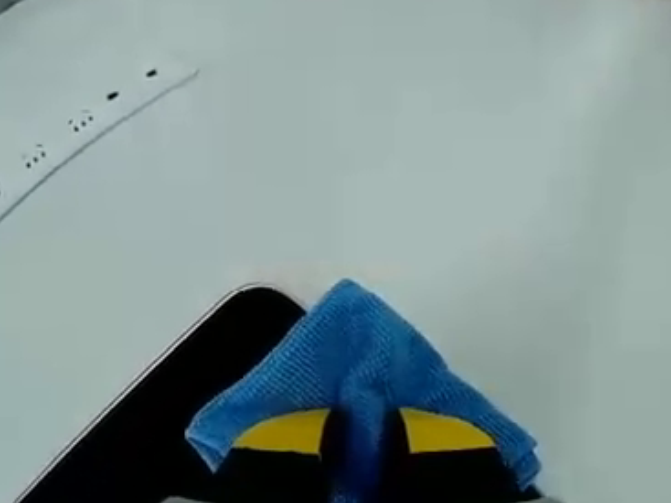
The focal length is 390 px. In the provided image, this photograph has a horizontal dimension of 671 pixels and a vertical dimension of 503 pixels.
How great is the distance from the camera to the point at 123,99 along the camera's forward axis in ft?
0.76

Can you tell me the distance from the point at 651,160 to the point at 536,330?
20.1 centimetres

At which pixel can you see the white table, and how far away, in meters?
(441,141), 0.212 meters

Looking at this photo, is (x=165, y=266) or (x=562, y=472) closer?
(x=562, y=472)

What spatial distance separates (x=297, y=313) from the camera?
0.15 m

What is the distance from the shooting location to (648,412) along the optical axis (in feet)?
0.43

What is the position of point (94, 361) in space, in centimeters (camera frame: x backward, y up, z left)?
(-14.2, -4.9, 10.7)

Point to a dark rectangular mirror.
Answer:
[121,461]

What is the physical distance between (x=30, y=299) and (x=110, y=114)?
0.14 metres

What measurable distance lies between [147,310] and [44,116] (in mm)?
207

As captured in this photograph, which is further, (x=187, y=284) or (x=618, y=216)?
(x=618, y=216)

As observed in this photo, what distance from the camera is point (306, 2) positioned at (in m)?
0.30

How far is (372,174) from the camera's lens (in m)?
0.20

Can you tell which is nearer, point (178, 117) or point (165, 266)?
point (165, 266)

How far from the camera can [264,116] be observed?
8.62 inches

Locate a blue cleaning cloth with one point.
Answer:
[359, 379]

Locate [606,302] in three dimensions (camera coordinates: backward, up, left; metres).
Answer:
(-0.162, -0.027, -0.138)

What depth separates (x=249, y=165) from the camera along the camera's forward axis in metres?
0.20

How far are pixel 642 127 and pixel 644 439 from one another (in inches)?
10.26

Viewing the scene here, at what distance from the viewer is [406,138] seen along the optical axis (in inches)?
8.37
